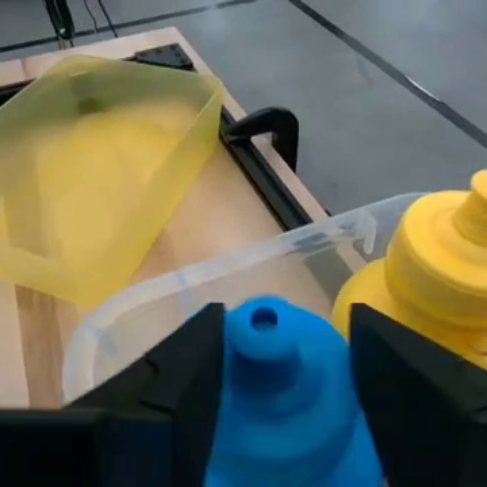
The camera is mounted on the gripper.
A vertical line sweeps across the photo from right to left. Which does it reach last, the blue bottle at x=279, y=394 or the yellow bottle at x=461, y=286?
The blue bottle.
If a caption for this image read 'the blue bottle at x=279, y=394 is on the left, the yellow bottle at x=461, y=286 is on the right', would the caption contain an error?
No.
